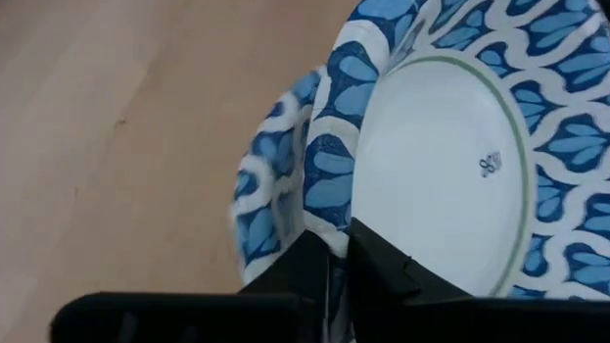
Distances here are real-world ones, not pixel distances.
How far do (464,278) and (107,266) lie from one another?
0.185 meters

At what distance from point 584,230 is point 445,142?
0.291ft

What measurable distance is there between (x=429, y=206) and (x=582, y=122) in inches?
3.89

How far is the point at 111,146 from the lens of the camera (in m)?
0.173

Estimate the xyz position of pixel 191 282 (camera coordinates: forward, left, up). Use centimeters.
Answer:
(15.9, 5.8, -5.6)

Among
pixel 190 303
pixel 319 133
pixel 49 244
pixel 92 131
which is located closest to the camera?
pixel 190 303

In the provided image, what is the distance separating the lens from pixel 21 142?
16.3cm

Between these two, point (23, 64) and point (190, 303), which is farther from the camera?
point (23, 64)

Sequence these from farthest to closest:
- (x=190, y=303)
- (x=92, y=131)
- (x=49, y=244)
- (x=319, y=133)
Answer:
(x=92, y=131) → (x=49, y=244) → (x=319, y=133) → (x=190, y=303)

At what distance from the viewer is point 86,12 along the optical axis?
0.642 ft

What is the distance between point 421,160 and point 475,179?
0.040 m

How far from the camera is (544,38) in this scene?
16.8 cm

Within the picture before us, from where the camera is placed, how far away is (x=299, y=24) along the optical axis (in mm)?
231

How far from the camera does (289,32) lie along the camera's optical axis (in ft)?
0.742

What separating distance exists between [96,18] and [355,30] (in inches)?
7.07

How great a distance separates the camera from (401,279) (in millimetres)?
63

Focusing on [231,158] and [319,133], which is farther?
[231,158]

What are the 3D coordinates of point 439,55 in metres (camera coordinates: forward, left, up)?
(0.165, -0.070, 0.060)

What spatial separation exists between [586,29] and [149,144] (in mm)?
240

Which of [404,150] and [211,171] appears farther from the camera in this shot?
[211,171]

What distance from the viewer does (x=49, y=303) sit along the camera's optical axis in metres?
0.143

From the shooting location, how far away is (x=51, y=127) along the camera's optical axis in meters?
0.169

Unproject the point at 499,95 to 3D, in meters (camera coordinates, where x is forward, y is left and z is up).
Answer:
(0.181, -0.112, 0.044)
